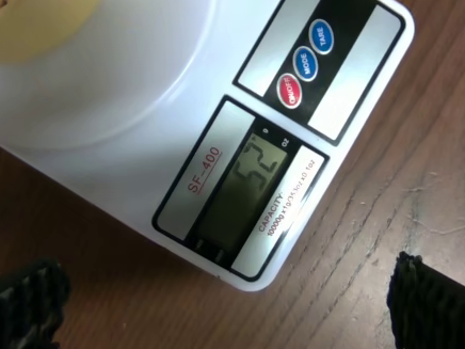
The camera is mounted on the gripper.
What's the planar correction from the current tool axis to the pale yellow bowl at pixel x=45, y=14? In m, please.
left 0.062 m, up 0.065 m
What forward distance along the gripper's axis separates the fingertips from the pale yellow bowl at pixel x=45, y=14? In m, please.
0.054 m
